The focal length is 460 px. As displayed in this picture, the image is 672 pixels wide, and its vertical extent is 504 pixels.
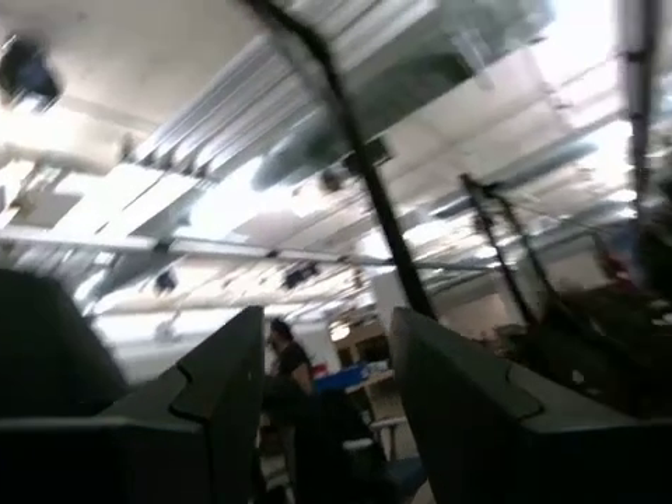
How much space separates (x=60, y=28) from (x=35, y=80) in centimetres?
28.1

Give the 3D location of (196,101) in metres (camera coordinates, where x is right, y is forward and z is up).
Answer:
(-0.737, 2.329, 0.795)

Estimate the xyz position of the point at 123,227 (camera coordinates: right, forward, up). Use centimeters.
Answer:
(-158.9, 325.9, 18.4)

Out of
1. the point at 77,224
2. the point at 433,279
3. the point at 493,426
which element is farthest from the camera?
the point at 433,279

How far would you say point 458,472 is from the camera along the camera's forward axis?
0.078 m

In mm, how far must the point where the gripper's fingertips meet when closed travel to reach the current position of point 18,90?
2646

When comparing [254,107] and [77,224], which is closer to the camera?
[254,107]

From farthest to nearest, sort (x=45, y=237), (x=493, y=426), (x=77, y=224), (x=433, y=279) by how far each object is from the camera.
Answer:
1. (x=433, y=279)
2. (x=77, y=224)
3. (x=45, y=237)
4. (x=493, y=426)

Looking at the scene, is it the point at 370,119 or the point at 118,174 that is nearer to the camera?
the point at 118,174

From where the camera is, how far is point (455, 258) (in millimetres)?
5763

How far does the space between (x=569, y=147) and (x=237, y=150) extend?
3813 mm

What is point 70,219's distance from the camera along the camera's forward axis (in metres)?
2.948

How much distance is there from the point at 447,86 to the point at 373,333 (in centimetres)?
335.5

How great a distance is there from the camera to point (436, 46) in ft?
8.726

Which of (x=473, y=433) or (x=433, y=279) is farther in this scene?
(x=433, y=279)

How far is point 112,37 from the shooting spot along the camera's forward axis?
2204mm

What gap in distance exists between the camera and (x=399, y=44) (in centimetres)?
259.2

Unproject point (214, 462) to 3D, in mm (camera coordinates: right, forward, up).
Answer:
(-17, 61, -29)

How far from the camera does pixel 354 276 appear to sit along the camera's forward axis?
568.8 cm

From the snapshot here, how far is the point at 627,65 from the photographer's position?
2.868m

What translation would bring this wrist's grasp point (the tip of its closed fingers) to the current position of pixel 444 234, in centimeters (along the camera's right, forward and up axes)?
(132.2, 567.5, 23.7)

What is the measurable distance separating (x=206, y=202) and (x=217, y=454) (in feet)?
11.976

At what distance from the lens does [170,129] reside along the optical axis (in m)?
2.468

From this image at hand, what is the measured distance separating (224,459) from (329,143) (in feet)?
10.457

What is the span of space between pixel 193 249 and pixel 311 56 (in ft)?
8.546

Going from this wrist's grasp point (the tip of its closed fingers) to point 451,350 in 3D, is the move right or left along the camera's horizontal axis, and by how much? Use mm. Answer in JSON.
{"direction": "right", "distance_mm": 21}

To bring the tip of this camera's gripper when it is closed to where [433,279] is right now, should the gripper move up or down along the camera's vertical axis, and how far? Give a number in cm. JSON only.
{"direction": "down", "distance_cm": 31.5}
